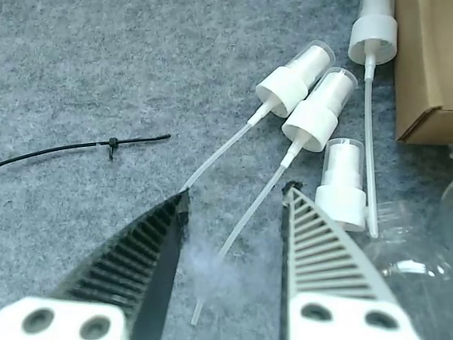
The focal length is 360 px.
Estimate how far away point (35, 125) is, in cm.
23.0
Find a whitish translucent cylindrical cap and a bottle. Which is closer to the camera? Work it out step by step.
Whitish translucent cylindrical cap: at (338, 83), depth: about 18.2 cm
Bottle: at (414, 264), depth: about 13.8 cm
Depths: 13.8 < 18.2
Closer: bottle
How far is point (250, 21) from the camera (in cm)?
22.1
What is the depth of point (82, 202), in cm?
20.7
